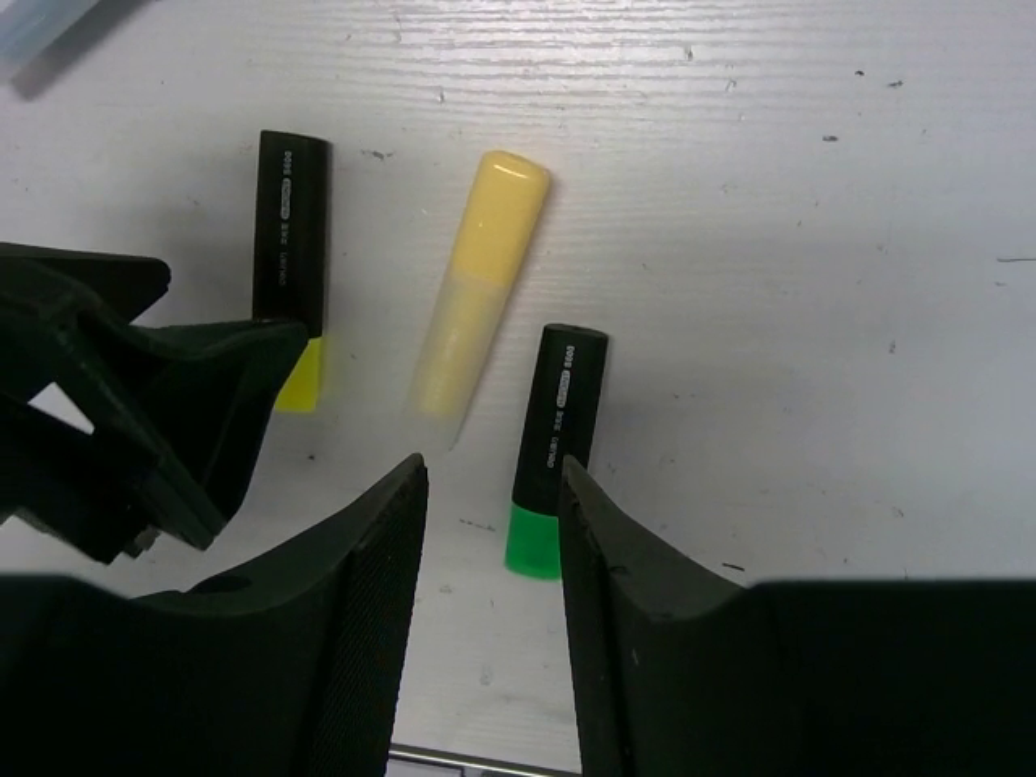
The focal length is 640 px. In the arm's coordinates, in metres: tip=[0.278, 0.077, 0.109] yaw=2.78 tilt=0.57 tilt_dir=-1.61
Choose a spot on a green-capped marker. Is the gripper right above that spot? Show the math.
Green-capped marker: pixel (554, 444)
Spot straight below the gripper: (549, 363)
Error right in the image ≈ 0.003 m
Error up in the image ≈ -0.031 m
Image right, in the arm's axes = (cos(yaw), sin(yaw)) = (cos(2.78), sin(2.78)) = (-0.935, 0.354)
Image up, in the arm's axes = (-sin(yaw), cos(yaw)) = (-0.354, -0.935)
Move = error right · image right + error up · image up = 0.003 · (-0.935, 0.354) + (-0.031) · (-0.354, -0.935) = (0.008, 0.030) m
Goal = tip + move = (0.278, 0.077) + (0.008, 0.030) = (0.286, 0.107) m
Distance to move = √(0.008² + 0.030²) = 0.031 m
Lined up (within 0.02 m)? 0.031 ≥ 0.02, so no
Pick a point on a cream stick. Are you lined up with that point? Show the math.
Cream stick: pixel (471, 301)
Spot straight below the gripper: (549, 363)
Error right in the image ≈ -0.027 m
Error up in the image ≈ 0.022 m
Image right, in the arm's axes = (cos(yaw), sin(yaw)) = (cos(2.78), sin(2.78)) = (-0.935, 0.354)
Image up, in the arm's axes = (-sin(yaw), cos(yaw)) = (-0.354, -0.935)
Move = error right · image right + error up · image up = -0.027 · (-0.935, 0.354) + 0.022 · (-0.354, -0.935) = (0.017, -0.030) m
Goal = tip + move = (0.278, 0.077) + (0.017, -0.030) = (0.295, 0.047) m
Distance to move = √(0.017² + (-0.030)²) = 0.034 m
Lined up (within 0.02 m)? 0.034 ≥ 0.02, so no
